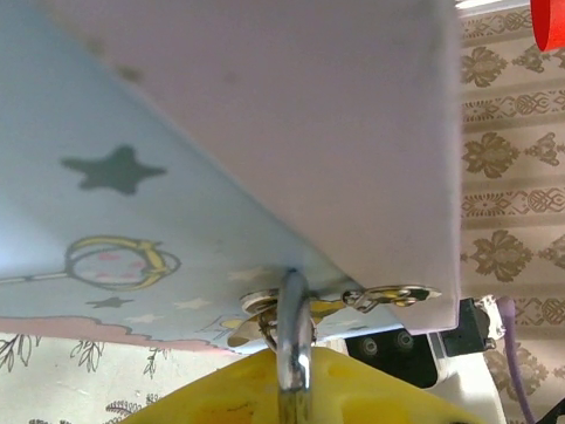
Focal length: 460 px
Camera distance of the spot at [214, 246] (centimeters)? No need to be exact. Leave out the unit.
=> 7
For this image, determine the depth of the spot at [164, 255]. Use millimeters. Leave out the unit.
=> 73
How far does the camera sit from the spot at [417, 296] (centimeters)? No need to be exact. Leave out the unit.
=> 10
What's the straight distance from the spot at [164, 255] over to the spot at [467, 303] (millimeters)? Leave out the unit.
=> 162
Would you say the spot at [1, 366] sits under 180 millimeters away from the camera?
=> yes
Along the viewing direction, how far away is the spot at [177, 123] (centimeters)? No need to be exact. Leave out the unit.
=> 5
